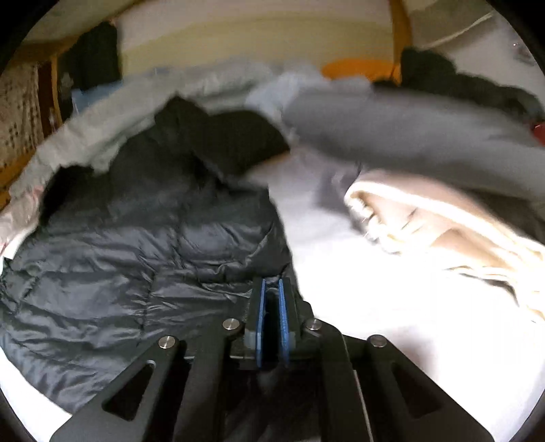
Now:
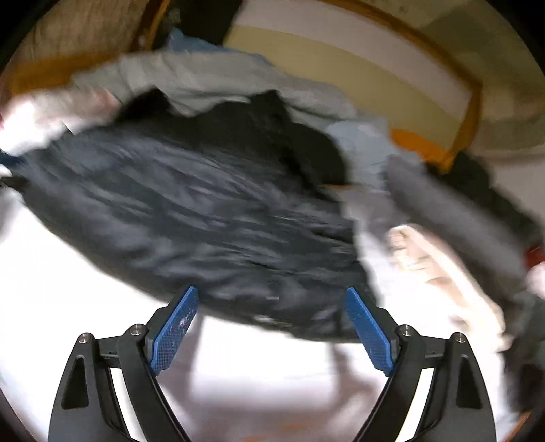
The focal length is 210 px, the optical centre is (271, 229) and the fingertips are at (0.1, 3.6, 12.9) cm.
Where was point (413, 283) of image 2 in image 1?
[406, 257]
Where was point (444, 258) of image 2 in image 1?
[438, 204]
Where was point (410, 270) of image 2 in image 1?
[402, 238]
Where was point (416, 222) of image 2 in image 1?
[376, 168]
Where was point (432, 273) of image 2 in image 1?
[435, 230]
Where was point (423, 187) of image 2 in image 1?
[357, 108]
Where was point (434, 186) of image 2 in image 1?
[378, 100]
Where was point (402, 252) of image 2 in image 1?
[373, 222]
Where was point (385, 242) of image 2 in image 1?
[348, 215]
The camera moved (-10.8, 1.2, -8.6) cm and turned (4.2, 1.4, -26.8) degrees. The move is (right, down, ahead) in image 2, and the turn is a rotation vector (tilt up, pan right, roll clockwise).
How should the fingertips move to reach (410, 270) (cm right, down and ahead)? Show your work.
Match in image 1: (402, 238)
Lens distortion: significant, but it mostly cancels in the depth
Corrected for the turn = (402, 238) rotated by (-4.2, -1.4, 26.8) degrees = (376, 310)
Shift in y = 310 − 270 = 40 px
Pixels from centre = 310 − 229 = 81 px
Depth = (focal length × move down − pixels from centre × move ahead) / shift = (210 × 1.2 − 81 × (-8.6)) / 40 = (252 − (-696.6)) / 40 = 948.6 / 40 = 23.7 cm
Right of the camera ≈ 19.0 cm
Down from the camera ≈ 5.6 cm
Offset = (right, down, depth) − fingertips = (19.0, 5.6, 23.7) − (0.1, 3.6, 12.9) = (18.9, 2.0, 10.8) cm
If I closed now, would that point be between the fingertips? no
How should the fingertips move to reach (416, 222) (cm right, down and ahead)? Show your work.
Match in image 1: (376, 168)
Lens distortion: too large to triangulate
Depth by eye ≈ 23.0 cm
Right of the camera ≈ 19.2 cm
Down from the camera ≈ -0.8 cm
Offset = (right, down, depth) − fingertips = (19.2, -0.8, 23.0) − (0.1, 3.6, 12.9) = (19.1, -4.4, 10.1) cm
If I closed now, would that point be between the fingertips? no
